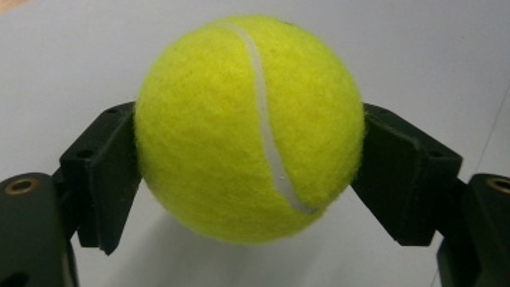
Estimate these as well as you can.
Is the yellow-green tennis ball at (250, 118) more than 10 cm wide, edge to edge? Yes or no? no
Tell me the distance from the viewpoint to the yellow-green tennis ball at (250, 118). 5.8 cm
